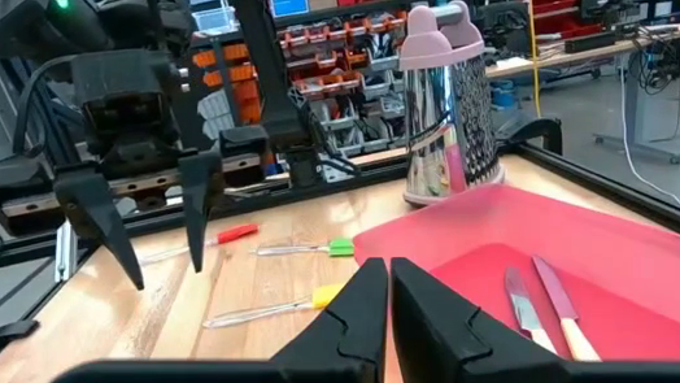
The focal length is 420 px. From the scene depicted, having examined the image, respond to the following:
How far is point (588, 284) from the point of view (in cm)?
36.4

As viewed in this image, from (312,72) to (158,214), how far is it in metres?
1.72

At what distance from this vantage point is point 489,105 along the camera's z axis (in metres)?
0.56

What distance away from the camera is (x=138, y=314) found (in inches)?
18.36

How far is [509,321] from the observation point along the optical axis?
0.34m

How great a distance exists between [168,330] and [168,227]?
0.986 feet

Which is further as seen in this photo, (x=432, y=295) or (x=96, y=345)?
(x=96, y=345)

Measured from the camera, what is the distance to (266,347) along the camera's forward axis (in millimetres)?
372

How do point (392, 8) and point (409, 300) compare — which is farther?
point (392, 8)

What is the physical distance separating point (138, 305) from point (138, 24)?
0.32m

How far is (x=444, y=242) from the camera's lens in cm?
44.0

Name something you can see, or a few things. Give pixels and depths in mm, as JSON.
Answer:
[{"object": "stand", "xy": [448, 109], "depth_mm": 518}]

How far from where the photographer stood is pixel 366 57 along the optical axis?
2256mm

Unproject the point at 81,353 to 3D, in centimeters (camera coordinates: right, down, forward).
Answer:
(-26.0, 16.3, 41.6)

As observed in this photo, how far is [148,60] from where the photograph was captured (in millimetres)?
266

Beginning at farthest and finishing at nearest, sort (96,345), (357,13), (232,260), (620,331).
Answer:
(357,13), (232,260), (96,345), (620,331)

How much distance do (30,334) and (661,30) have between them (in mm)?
3115

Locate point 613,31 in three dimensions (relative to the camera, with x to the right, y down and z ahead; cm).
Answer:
(151.9, -88.7, 230.7)
